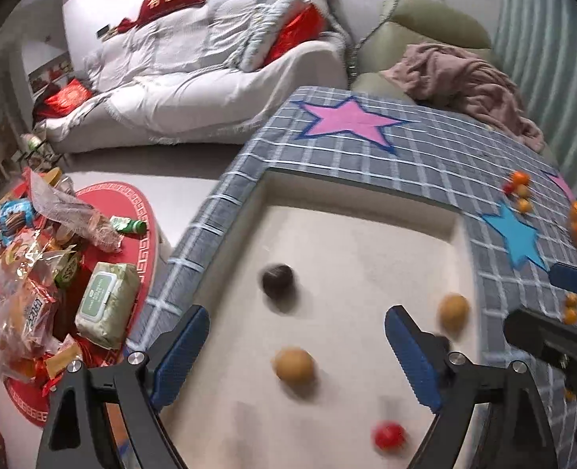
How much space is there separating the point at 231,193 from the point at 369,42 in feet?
4.460

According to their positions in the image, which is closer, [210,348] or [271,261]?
[210,348]

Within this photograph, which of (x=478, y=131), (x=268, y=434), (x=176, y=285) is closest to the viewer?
(x=268, y=434)

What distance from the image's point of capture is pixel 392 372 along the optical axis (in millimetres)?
142

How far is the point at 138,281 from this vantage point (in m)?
0.395

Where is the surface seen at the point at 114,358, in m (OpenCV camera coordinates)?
(-0.306, 0.211, 0.305)

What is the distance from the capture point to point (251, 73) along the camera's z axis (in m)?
0.867

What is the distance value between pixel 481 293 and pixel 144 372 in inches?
10.20

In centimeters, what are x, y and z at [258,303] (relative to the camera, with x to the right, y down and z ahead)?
(-2.3, 5.3, 18.3)

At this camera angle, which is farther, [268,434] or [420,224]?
[420,224]

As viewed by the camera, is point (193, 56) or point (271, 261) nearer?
point (271, 261)

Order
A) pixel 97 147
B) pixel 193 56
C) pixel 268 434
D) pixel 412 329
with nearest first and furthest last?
pixel 412 329 → pixel 268 434 → pixel 193 56 → pixel 97 147

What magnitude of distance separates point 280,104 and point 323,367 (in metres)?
0.897

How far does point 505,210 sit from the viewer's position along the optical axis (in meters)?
0.245

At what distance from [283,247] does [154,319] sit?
0.128 meters

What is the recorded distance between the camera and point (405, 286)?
7.32 inches

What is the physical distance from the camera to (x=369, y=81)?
73.0 centimetres

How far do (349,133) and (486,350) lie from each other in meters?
0.345

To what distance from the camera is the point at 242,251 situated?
212mm

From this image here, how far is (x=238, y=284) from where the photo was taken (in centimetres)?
19.4

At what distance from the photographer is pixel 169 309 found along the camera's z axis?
173 mm

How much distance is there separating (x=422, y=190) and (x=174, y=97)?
1137mm

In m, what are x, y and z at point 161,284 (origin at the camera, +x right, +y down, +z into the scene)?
(-0.110, 0.042, 0.188)
